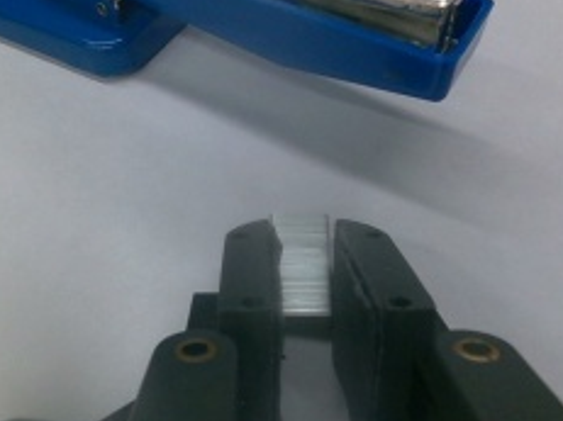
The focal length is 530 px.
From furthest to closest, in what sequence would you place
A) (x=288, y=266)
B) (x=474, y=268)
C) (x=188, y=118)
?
(x=188, y=118) > (x=474, y=268) > (x=288, y=266)

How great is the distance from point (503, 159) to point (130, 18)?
106 millimetres

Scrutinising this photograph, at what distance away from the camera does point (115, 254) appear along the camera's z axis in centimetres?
11.9

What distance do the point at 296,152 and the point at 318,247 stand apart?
0.141 feet

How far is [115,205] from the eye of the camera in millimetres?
126

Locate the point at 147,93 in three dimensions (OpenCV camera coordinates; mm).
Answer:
(-37, -32, 147)

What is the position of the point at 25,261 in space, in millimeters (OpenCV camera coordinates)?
(-59, 12, 117)

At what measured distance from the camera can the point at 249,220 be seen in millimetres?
123

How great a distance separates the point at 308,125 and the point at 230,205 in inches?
1.25

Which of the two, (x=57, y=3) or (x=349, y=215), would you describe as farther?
(x=57, y=3)

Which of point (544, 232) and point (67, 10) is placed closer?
point (544, 232)

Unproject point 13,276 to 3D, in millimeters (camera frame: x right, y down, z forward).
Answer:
(-60, 15, 115)

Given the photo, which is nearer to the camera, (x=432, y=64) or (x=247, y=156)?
(x=432, y=64)

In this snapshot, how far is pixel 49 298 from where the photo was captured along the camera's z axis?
4.43 inches

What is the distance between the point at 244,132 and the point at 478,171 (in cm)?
5.9

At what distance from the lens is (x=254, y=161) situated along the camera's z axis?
0.439ft

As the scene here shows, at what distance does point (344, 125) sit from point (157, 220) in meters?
0.055

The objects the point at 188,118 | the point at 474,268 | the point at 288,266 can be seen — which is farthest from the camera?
the point at 188,118

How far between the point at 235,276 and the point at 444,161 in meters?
0.074

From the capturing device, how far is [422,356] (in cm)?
7.0

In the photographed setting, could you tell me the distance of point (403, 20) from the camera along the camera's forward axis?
10.7 centimetres

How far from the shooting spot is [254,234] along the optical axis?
97mm

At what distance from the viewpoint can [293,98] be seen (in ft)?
0.478
